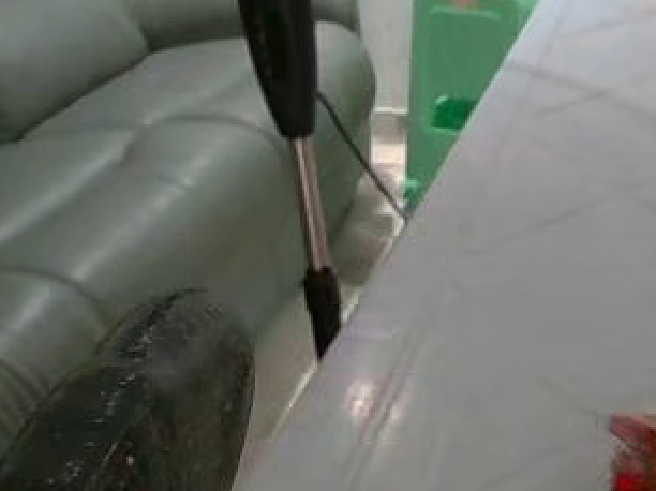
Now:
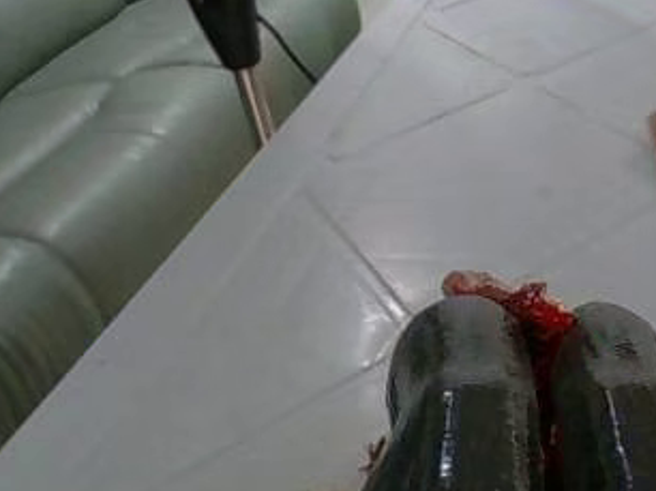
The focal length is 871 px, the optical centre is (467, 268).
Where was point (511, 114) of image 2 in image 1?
[620, 226]
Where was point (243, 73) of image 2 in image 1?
[297, 141]
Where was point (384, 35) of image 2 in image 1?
[488, 136]
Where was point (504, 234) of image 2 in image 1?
[641, 339]
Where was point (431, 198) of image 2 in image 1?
[567, 299]
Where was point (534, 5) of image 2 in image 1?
[617, 120]
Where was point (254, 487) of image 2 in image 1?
out of view
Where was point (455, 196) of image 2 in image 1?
[588, 299]
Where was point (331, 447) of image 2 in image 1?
out of view
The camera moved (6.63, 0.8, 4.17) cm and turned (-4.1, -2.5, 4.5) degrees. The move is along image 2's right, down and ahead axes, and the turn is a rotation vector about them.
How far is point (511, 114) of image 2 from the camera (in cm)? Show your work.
Same point in image 1: (620, 226)
Lens distortion: small
With the camera's turn undone = (620, 226) rotated by (4.1, 2.5, -4.5) degrees = (654, 149)
Parallax in x = 654 - 511 = 143 px
Pixels from centre = 654 - 467 = 187 px
Depth = (focal length * move right - pixels from centre * move ahead) / parallax = (871 * 6.63 - 187 * 4.17) / 143 = (5774.73 - 779.79) / 143 = 4994.94 / 143 = 34.9 cm
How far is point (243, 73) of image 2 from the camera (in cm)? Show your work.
Same point in image 1: (297, 141)
Lens distortion: small
With the camera's turn undone = (297, 141) rotated by (4.1, 2.5, -4.5) degrees = (322, 90)
Parallax in x = 322 - 243 = 79 px
Pixels from centre = 322 - 467 = -145 px
Depth = (focal length * move right - pixels from centre * move ahead) / parallax = (871 * 6.63 - (-145) * 4.17) / 79 = (5774.73 - (-604.65)) / 79 = 6379.38 / 79 = 80.8 cm
